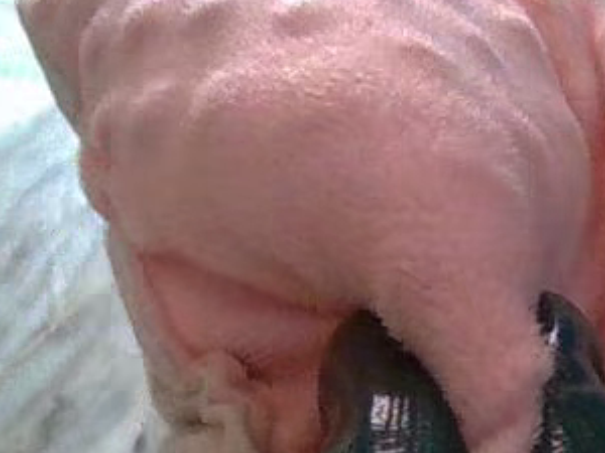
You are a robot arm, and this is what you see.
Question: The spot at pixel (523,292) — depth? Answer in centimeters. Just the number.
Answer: 7.6

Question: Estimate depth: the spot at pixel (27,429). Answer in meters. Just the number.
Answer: 0.696

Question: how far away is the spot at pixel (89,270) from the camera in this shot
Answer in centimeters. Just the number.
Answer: 86.6

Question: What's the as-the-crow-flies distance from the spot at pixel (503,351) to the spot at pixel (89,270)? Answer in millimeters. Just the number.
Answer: 830

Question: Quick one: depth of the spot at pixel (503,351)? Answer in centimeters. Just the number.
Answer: 6.9

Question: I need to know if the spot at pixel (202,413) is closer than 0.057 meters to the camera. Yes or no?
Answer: no

